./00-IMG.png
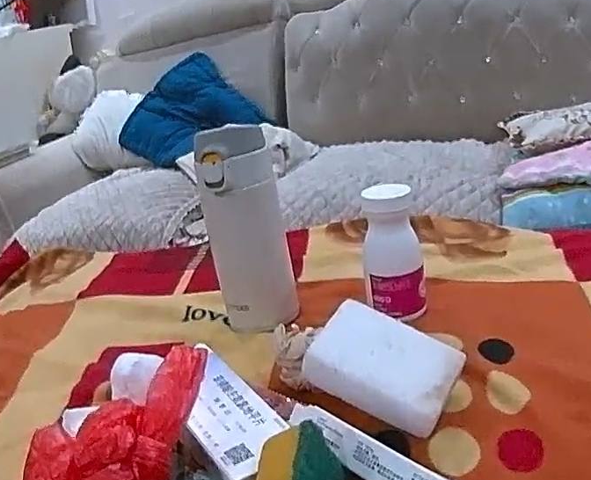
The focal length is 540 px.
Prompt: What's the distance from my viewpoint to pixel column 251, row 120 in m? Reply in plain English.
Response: Roughly 1.75 m.

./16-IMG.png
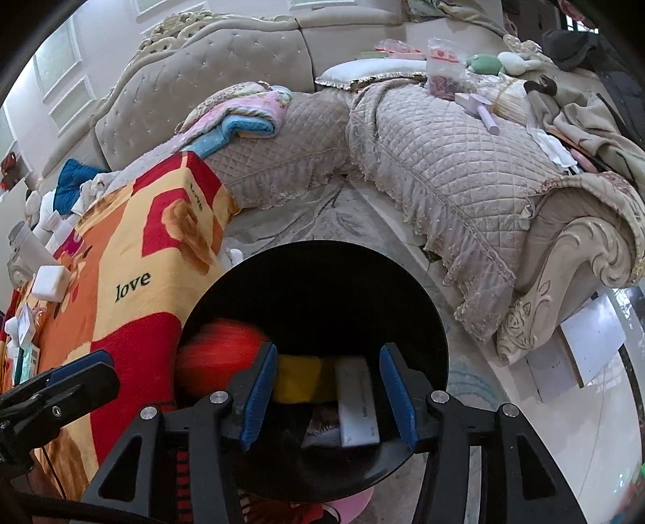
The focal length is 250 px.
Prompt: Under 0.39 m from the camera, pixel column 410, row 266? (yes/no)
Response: No.

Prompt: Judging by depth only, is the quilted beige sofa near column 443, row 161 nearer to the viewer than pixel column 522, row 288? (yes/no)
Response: No.

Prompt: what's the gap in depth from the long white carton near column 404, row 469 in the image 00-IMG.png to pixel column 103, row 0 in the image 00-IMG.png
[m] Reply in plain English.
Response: Roughly 1.89 m.

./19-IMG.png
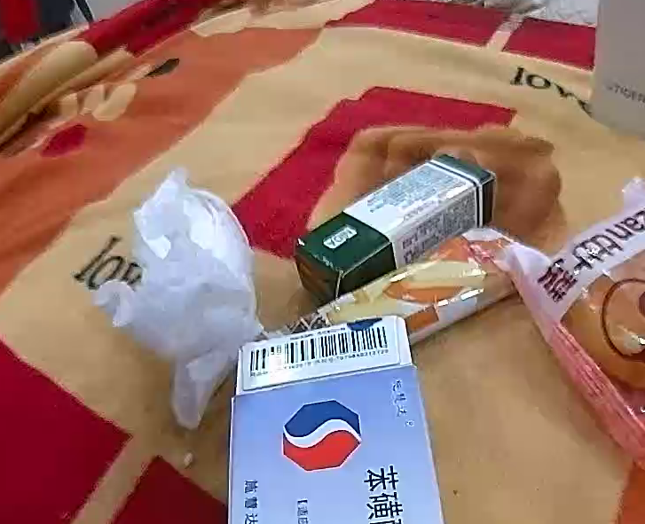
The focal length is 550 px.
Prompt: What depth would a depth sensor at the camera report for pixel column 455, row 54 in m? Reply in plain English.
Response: Roughly 0.34 m.

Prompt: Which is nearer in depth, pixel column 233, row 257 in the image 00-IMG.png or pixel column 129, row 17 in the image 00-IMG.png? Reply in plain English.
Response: Should be pixel column 233, row 257 in the image 00-IMG.png.

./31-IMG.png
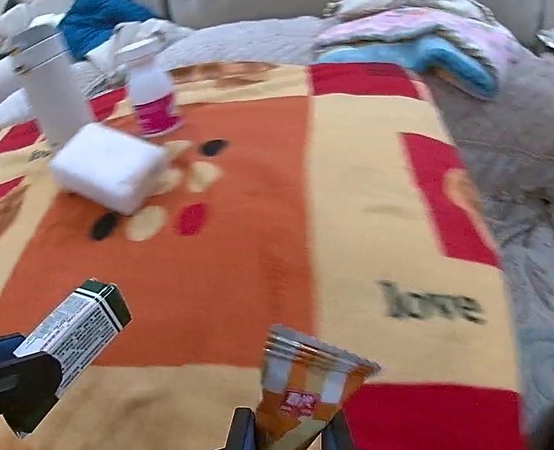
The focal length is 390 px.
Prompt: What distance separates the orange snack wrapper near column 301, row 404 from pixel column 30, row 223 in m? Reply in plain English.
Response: roughly 0.34 m

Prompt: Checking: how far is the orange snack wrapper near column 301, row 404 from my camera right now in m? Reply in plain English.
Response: Depth: 0.10 m.

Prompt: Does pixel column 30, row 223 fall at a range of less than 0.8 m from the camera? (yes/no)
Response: Yes.

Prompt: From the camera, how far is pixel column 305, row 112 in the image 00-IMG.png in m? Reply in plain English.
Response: Pixel column 305, row 112 in the image 00-IMG.png sits about 1.74 m away.

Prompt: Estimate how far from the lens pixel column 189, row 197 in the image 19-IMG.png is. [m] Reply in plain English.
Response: Close to 0.18 m.

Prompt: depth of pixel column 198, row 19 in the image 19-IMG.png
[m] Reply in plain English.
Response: It's 0.53 m away.

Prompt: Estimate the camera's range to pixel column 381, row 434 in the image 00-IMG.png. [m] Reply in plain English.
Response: About 0.31 m.

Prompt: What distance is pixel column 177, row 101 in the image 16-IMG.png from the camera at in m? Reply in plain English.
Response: Approximately 0.94 m.

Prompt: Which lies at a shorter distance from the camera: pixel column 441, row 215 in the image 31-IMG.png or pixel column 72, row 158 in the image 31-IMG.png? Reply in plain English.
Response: That's pixel column 441, row 215 in the image 31-IMG.png.

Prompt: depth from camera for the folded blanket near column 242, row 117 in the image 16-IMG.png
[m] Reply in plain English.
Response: Approximately 0.71 m.

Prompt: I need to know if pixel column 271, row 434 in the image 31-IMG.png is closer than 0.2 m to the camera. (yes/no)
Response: Yes.

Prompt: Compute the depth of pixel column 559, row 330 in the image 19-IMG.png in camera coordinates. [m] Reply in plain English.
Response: About 0.14 m.

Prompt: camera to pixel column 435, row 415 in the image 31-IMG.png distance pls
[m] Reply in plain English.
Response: Close to 0.15 m.

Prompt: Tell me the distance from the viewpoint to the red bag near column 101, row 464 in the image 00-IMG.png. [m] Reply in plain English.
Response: Around 0.23 m.

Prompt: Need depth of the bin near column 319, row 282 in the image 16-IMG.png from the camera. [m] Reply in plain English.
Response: Around 0.22 m.

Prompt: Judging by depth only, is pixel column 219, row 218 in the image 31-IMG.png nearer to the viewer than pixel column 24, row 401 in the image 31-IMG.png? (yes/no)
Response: No.

